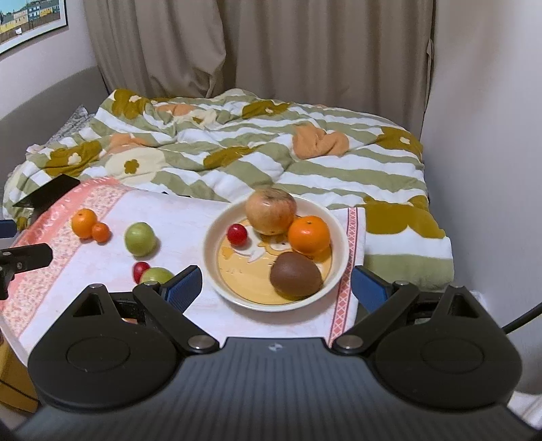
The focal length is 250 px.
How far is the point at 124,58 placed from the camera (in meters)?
1.277

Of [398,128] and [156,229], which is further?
[398,128]

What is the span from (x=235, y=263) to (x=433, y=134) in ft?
3.629

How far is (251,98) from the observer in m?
1.278

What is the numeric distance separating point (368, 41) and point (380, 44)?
76 millimetres

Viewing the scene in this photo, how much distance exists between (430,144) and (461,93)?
0.379 m

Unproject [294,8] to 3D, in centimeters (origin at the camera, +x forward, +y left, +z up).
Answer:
(100.8, -10.6, 104.4)

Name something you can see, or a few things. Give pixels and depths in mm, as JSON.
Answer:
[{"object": "striped quilt", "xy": [237, 159], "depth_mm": 795}, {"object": "plate", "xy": [212, 237], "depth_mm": 358}]

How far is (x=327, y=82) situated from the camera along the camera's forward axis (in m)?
1.262

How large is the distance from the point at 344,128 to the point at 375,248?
2.264 ft

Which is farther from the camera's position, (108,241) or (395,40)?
(395,40)

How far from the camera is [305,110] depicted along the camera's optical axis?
3.866 ft

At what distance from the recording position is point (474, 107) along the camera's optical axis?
599 mm

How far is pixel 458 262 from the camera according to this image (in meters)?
0.676

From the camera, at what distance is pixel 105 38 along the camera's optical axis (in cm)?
116.8

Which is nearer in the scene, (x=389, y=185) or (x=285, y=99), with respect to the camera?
(x=389, y=185)

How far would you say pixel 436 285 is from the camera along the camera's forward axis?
433 mm

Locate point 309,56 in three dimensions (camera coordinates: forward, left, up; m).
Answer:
(1.187, -0.189, 0.830)
